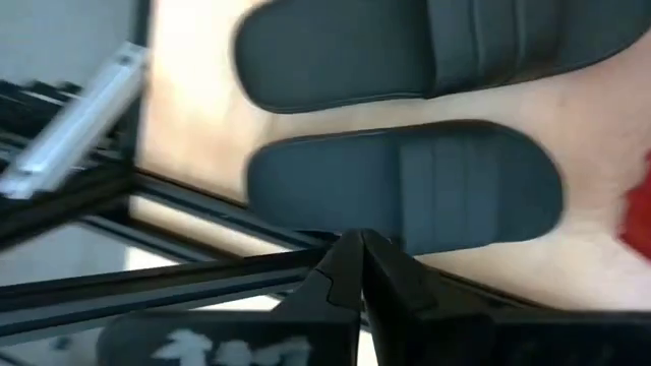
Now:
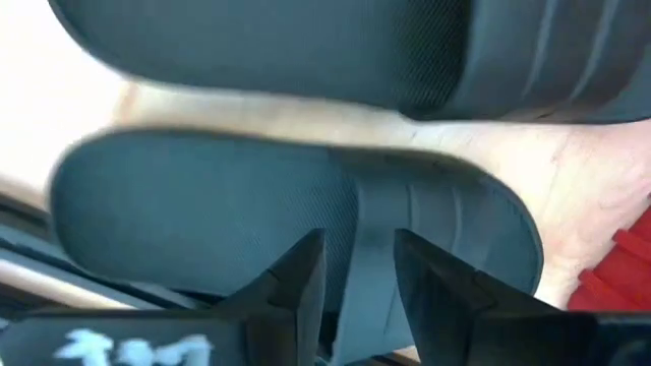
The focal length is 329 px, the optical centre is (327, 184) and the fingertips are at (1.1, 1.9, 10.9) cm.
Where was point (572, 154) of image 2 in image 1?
[575, 96]
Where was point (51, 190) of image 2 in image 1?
[244, 184]
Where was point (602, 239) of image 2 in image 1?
[634, 160]
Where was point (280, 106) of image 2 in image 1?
[356, 111]
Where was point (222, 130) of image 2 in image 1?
[325, 133]
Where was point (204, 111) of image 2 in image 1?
[314, 124]
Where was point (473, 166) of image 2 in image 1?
[488, 122]
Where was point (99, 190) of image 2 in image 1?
[270, 180]
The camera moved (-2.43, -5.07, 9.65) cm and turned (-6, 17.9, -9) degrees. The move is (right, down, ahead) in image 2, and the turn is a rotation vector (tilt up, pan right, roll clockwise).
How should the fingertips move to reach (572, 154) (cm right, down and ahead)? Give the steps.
Same point in image 1: (575, 96)
Lens distortion: small
With the camera's turn undone = (575, 96) rotated by (6, -17.9, 9) degrees = (456, 103)
Parallax in x = 456 − 572 = -116 px
Pixels from centre = 456 − 327 = 129 px
Depth = (focal length × move right − pixels from centre × move ahead) ÷ parallax = (329 × (-2.43) − 129 × 9.65) ÷ (-116) = (-799.47 − 1244.85) ÷ (-116) = -2044.32 ÷ (-116) = 17.6 cm
Right of the camera ≈ 13.3 cm
Down from the camera ≈ -1.7 cm
Offset = (right, down, depth) − fingertips = (13.3, -1.7, 17.6) − (1.1, 1.9, 10.9) = (12.2, -3.6, 6.7) cm
Between the fingers? no
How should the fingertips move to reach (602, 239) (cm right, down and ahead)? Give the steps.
Same point in image 1: (634, 160)
Lens distortion: small
With the camera's turn undone = (634, 160) rotated by (6, -17.9, 9) degrees = (485, 165)
Parallax in x = 485 − 602 = -117 px
Pixels from centre = 485 − 327 = 158 px
Depth = (focal length × move right − pixels from centre × move ahead) ÷ parallax = (329 × (-2.43) − 158 × 9.65) ÷ (-117) = (-799.47 − 1524.7) ÷ (-117) = -2324.17 ÷ (-117) = 19.9 cm
Right of the camera ≈ 17.0 cm
Down from the camera ≈ 3.3 cm
Offset = (right, down, depth) − fingertips = (17.0, 3.3, 19.9) − (1.1, 1.9, 10.9) = (15.9, 1.4, 9.0) cm
Between the fingers? no
